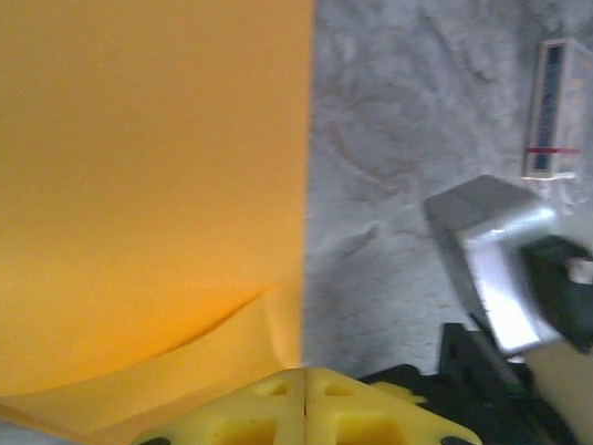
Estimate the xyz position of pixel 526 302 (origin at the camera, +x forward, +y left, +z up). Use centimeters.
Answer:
(10.7, -5.7, -2.0)

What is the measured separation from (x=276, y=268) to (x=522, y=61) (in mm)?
225

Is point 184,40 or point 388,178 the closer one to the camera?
point 184,40

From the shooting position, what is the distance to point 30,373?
9.3cm

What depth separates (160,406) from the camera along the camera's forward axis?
11.6 centimetres

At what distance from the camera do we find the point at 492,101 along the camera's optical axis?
0.801 ft

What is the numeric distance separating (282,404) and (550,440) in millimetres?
91

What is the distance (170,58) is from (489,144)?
0.201 meters

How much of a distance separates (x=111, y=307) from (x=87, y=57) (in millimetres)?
57

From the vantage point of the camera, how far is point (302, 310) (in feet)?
0.507

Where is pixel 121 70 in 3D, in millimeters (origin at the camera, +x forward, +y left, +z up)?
(98, 40, 34)

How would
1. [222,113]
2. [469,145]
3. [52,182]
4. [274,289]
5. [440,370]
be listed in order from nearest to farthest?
[52,182]
[222,113]
[274,289]
[440,370]
[469,145]

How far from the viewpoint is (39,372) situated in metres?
0.094

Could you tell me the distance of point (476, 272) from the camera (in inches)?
4.19

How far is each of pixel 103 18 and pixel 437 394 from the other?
140 millimetres

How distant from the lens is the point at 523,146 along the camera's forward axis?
0.290m

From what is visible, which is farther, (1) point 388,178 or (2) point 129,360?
(1) point 388,178

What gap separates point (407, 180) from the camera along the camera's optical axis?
0.192 metres

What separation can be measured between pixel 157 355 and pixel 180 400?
0.015m

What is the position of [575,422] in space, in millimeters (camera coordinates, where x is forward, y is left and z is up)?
(120, -78, -56)

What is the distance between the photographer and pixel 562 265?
3.75 inches

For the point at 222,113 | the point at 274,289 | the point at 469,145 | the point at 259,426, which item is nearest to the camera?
the point at 259,426

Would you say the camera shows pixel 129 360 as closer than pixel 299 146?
Yes
